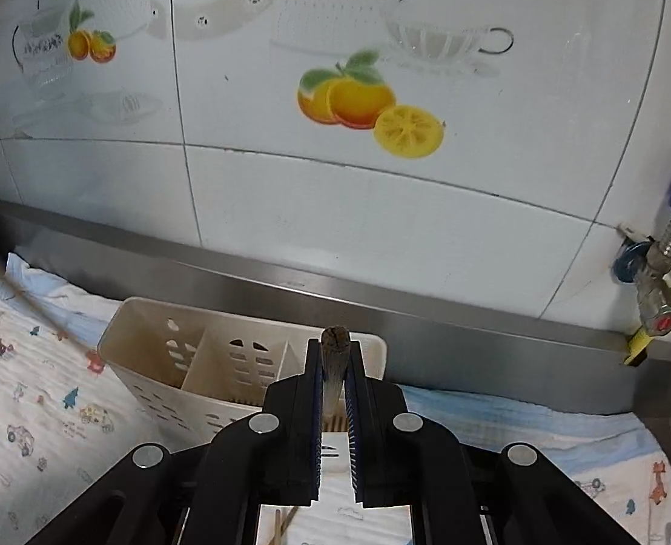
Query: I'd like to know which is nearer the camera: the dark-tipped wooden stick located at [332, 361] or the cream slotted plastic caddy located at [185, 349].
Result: the dark-tipped wooden stick
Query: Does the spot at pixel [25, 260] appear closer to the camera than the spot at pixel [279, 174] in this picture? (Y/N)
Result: N
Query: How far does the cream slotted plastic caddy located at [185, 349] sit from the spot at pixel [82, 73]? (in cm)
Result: 26.4 centimeters
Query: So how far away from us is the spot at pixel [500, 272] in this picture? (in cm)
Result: 28.6 centimeters
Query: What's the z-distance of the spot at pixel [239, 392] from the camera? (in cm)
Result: 31.6 centimeters
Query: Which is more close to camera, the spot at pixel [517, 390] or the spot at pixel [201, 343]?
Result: the spot at pixel [201, 343]
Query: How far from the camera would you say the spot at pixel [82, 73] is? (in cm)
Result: 24.1 centimeters
